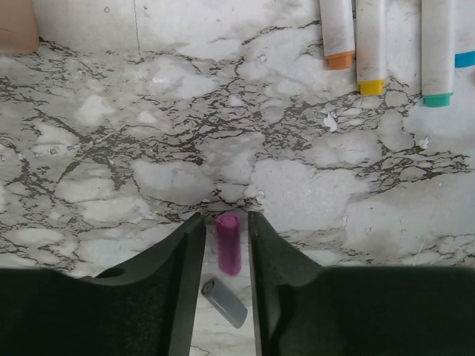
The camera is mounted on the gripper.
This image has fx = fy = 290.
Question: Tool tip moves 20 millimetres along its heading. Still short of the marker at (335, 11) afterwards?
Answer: Yep.

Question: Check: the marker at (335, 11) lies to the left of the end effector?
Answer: Nope.

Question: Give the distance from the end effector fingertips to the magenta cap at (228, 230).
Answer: 0.6 centimetres.

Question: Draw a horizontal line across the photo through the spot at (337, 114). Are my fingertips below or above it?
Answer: Below.

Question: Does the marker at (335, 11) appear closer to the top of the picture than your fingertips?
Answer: Yep.

